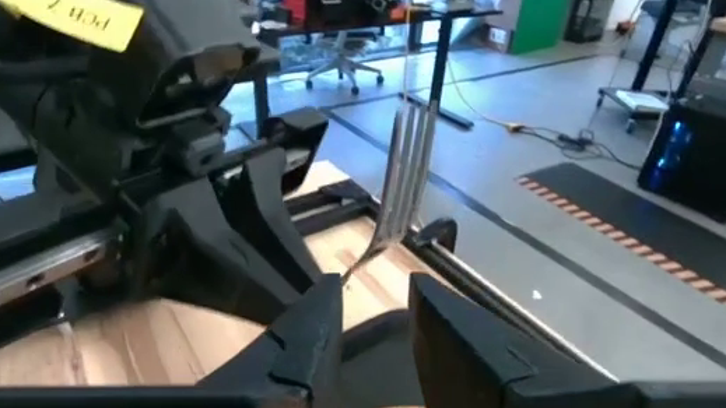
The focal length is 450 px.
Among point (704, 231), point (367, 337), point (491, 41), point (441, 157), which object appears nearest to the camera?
point (367, 337)

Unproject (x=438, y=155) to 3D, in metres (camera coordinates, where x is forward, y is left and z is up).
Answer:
(2.809, -0.454, 0.293)

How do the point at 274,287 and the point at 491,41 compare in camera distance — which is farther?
the point at 491,41

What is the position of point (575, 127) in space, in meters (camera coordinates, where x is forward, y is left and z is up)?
(3.255, -1.477, 0.530)

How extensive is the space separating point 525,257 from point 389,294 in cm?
160.0

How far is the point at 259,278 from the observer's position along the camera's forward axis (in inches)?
6.83

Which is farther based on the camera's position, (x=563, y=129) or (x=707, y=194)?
(x=563, y=129)

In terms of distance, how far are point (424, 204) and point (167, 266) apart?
218.3cm

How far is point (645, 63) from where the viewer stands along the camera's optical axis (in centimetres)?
349.7

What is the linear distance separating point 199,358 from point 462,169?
2358 millimetres

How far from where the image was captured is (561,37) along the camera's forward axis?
209.47 inches

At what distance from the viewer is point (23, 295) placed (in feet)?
0.513

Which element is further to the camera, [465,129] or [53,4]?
[465,129]

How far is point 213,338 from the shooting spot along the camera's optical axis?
0.476m

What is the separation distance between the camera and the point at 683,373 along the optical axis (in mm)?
1529

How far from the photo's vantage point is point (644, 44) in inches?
174.40

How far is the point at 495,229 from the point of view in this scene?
217.6cm

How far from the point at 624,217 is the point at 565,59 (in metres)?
3.010

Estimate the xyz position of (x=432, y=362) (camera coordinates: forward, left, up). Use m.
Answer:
(0.087, -0.013, -0.030)

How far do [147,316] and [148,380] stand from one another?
90 millimetres

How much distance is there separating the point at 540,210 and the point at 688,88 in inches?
40.97

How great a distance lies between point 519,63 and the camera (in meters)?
4.547

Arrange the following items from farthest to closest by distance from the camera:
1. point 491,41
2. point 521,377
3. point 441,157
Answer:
point 491,41
point 441,157
point 521,377
